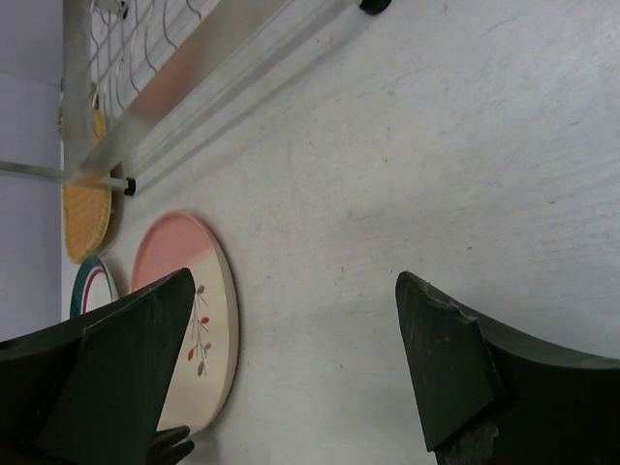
[request] Tell me the distance from the viewpoint to pixel (494, 437). Answer in centimeters.
[reply] Estimated at 7.2 centimeters.
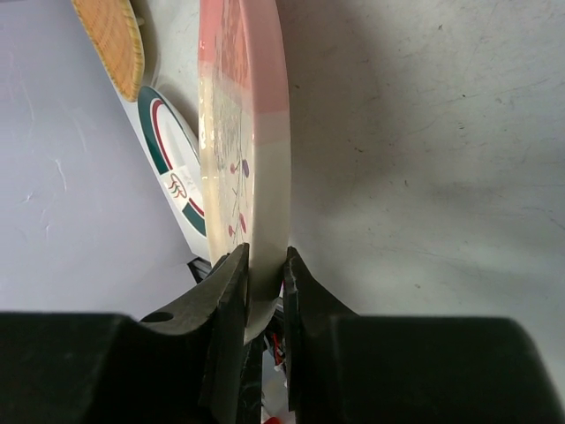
[request] Tell me the distance from the viewpoint to pixel (373, 254). Answer in centimeters.
[reply] Estimated at 22.5 centimeters.
